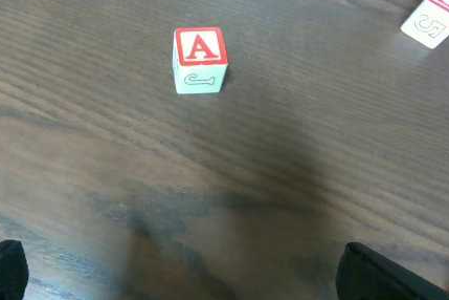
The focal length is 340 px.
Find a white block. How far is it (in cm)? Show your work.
Position in the image: (199, 52)
Edge pixels: (200, 27), (200, 92)
Apparent span = 92 − 27 = 65 px
True span ≈ 4.0 cm
Distance = focal length × true span ÷ apparent span = 340 × 4.0 ÷ 65 = 20.9 cm
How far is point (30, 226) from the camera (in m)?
0.184
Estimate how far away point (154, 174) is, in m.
0.201
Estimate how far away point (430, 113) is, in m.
0.234
